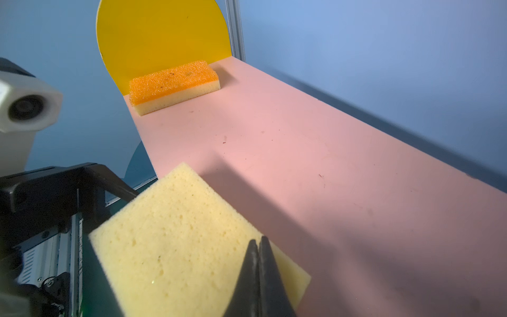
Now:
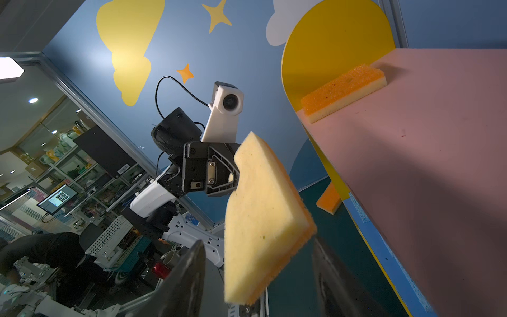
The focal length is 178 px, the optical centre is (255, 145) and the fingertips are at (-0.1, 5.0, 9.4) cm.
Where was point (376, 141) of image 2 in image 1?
[203, 145]
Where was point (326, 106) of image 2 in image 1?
[159, 97]
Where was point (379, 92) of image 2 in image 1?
[213, 94]
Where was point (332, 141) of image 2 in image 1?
[161, 140]
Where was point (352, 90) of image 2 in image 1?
[188, 85]
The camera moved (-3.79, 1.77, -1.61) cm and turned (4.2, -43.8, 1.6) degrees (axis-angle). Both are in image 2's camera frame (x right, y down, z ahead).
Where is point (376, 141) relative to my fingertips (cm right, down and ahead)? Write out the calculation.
In image 1: (203, 145)
Lens distortion: small
With the camera's turn undone = (203, 145) rotated by (-4.2, 43.8, -1.6) degrees = (348, 159)
Disparity in x = 348 - 376 = -28 px
Pixels from centre = 348 - 255 = 93 px
Depth = (focal length * move right - pixels from centre * move ahead) / disparity = (178 * (-3.79) - 93 * (-1.61)) / (-28) = (-674.62 - (-149.73)) / (-28) = -524.89 / (-28) = 18.7 cm
Right of the camera = (x - centre x) * depth / focal length = (376 - 255) * 18.7 / 178 = 12.7 cm
Down from the camera = (y - centre y) * depth / focal length = (141 - 145) * 18.7 / 178 = -0.4 cm
Offset = (right, down, depth) - fingertips = (12.7, -0.4, 18.7) - (-0.1, 5.0, 9.4) = (12.8, -5.4, 9.3) cm
Would the fingertips close on that exact spot? no
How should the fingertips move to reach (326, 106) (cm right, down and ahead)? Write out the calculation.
In image 1: (159, 97)
Lens distortion: small
With the camera's turn undone = (159, 97) rotated by (-4.2, 43.8, -1.6) degrees = (304, 115)
Disparity in x = 304 - 326 = -22 px
Pixels from centre = 304 - 255 = 49 px
Depth = (focal length * move right - pixels from centre * move ahead) / disparity = (178 * (-3.79) - 49 * (-1.61)) / (-22) = (-674.62 - (-78.89)) / (-22) = -595.73 / (-22) = 27.1 cm
Right of the camera ~ 10.8 cm
Down from the camera ~ -5.5 cm
Offset = (right, down, depth) - fingertips = (10.8, -5.5, 27.1) - (-0.1, 5.0, 9.4) = (10.9, -10.5, 17.7) cm
Would the fingertips close on that exact spot? no
